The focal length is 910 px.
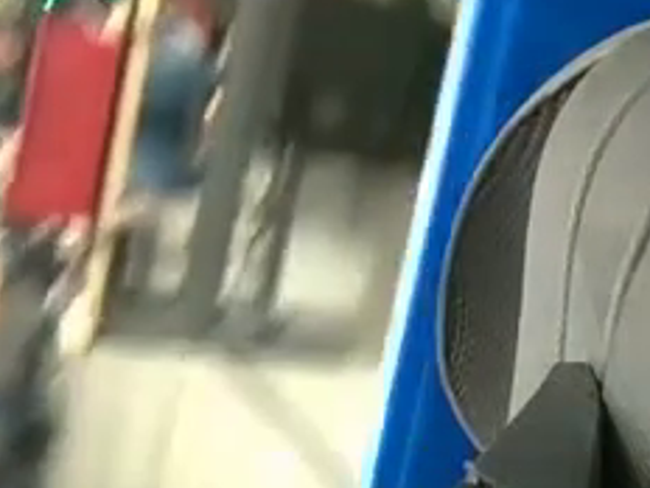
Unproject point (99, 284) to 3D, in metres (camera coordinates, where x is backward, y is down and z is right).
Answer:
(-2.668, 0.111, -0.593)

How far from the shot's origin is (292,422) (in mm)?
3420

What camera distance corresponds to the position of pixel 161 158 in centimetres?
285.1

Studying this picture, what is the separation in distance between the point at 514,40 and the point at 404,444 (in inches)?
5.62

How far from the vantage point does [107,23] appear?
8.894 feet

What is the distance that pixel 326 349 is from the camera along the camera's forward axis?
3199mm

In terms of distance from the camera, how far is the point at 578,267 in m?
0.12

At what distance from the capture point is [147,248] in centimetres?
291.2

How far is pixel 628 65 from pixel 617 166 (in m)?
0.03

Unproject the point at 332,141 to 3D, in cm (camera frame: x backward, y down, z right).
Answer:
(-264.1, -29.1, 3.1)

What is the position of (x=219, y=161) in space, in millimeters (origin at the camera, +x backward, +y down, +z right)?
(-2816, -245, -293)

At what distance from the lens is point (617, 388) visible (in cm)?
9.0

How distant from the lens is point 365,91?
8.632ft

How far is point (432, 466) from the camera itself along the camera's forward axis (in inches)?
12.60
